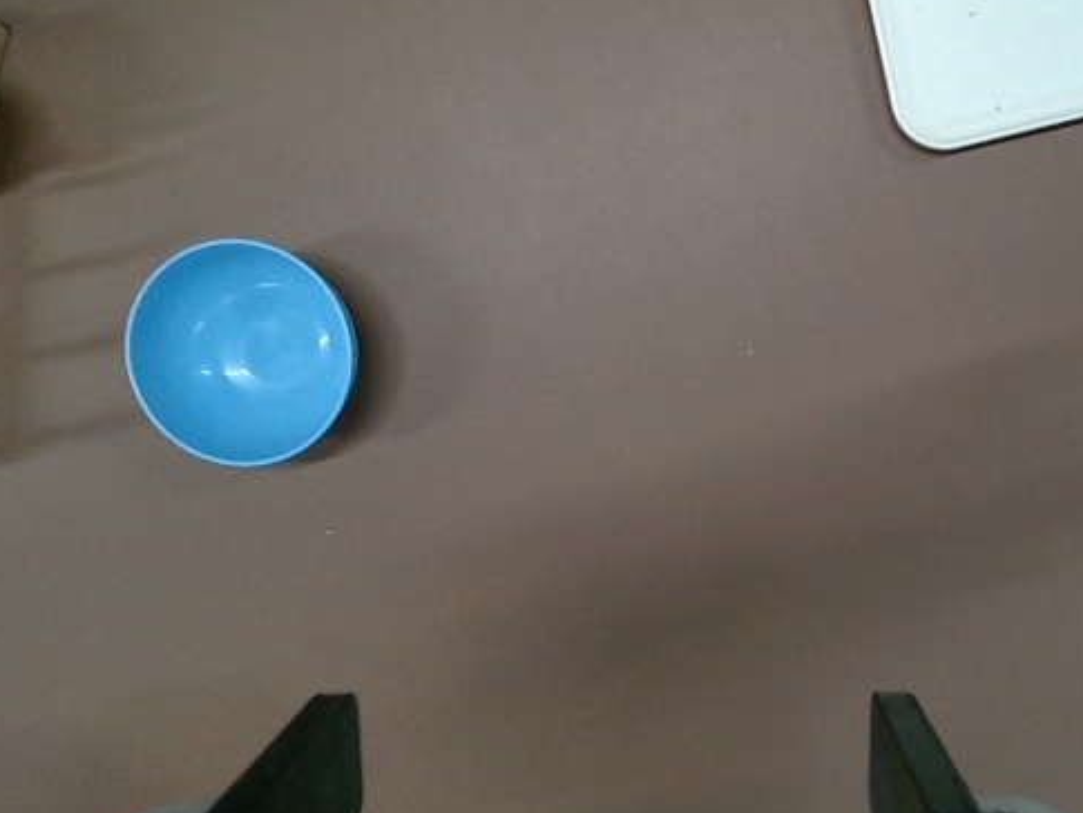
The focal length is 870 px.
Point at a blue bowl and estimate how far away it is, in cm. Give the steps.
Position in the image: (242, 347)
Edge pixels: (135, 300), (342, 404)
Apparent size = √((342 - 135)² + (404 - 300)²) = 232 px
Actual size ≈ 13.2 cm
Depth = focal length · actual size / apparent size = 870 · 13.2 / 232 = 49.5 cm
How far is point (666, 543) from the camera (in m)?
0.570
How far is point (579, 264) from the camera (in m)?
0.552
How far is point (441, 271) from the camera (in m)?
0.553
